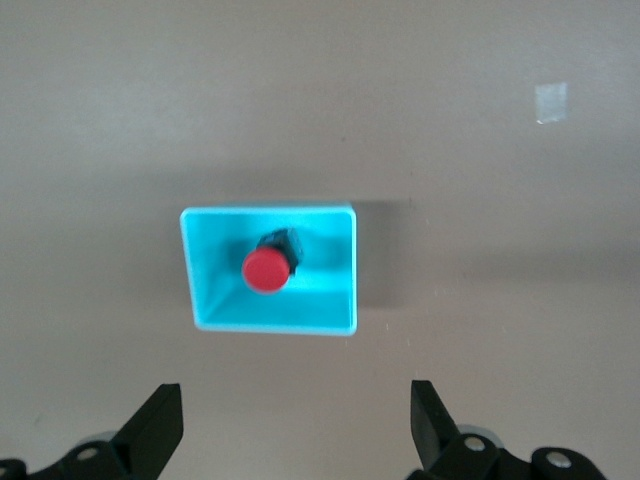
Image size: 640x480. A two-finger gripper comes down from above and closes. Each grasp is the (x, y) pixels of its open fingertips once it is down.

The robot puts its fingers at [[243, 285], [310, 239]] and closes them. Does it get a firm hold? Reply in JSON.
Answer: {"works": true}

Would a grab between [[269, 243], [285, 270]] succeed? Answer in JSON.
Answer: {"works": false, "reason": "too_narrow"}

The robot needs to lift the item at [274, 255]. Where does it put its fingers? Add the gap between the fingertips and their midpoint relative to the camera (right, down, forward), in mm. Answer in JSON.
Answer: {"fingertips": [[245, 239], [302, 282]], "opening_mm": 62, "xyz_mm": [-42, 14, 339]}

